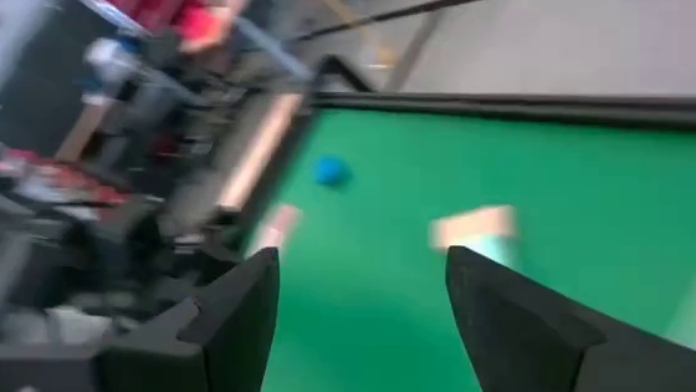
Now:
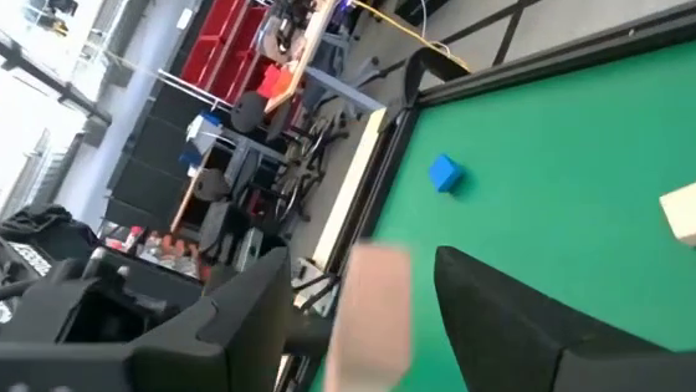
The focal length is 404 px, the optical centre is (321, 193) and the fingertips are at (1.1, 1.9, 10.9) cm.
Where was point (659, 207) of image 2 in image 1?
[427, 226]
